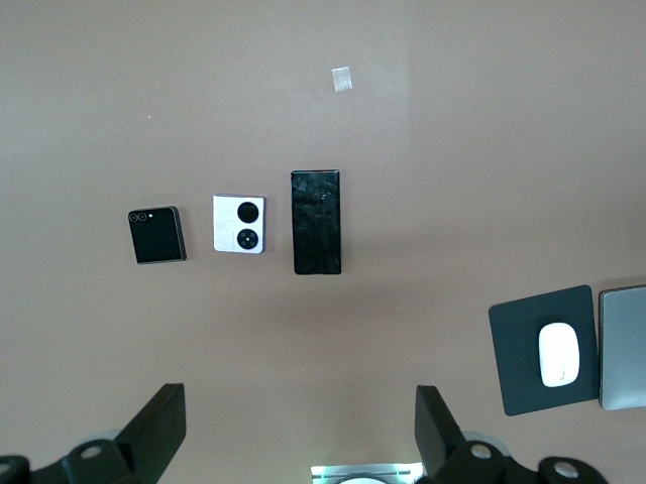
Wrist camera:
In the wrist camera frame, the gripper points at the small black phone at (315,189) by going up.
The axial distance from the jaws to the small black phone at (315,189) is 41.3 cm.
